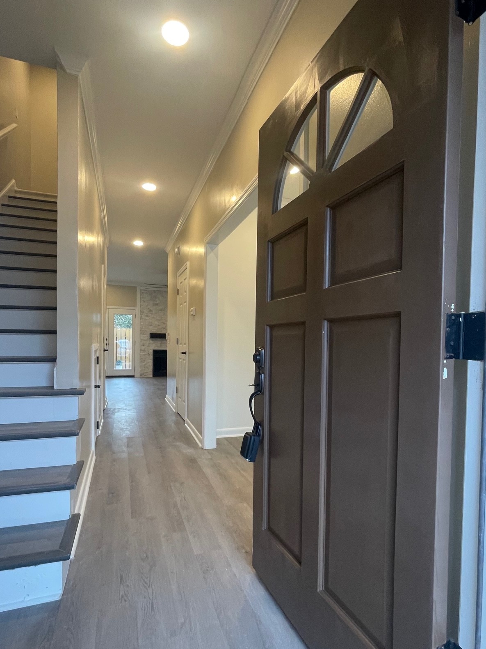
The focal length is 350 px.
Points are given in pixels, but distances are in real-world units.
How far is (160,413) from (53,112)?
4.36 metres

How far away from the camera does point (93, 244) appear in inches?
129

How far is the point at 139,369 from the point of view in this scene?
1041 centimetres

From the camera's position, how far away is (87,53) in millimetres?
2123

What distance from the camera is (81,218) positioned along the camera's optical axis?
2387 mm

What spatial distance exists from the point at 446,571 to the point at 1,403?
209cm

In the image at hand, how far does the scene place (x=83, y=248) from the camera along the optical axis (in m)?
2.48

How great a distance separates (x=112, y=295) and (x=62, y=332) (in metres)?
8.72

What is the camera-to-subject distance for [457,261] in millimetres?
812

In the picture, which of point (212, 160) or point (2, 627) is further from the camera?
point (212, 160)

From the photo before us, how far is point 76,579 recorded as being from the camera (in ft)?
4.88

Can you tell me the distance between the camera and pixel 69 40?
6.68 feet

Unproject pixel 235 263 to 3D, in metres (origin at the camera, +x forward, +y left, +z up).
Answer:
(4.19, 0.10, 0.69)

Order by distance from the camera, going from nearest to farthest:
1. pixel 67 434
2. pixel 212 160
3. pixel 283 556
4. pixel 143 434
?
pixel 283 556 → pixel 67 434 → pixel 212 160 → pixel 143 434

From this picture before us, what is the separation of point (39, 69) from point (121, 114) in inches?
113

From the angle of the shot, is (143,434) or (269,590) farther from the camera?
(143,434)

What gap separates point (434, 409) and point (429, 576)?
36 centimetres

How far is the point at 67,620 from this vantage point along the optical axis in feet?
4.12

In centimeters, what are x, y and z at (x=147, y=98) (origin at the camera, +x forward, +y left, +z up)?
(249, 66, 152)

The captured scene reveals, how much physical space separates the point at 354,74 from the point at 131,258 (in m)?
6.76

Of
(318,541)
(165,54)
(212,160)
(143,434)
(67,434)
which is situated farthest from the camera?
(143,434)

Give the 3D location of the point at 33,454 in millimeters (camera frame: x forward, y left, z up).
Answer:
(1719, 1084, -680)

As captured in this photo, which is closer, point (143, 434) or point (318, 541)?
point (318, 541)
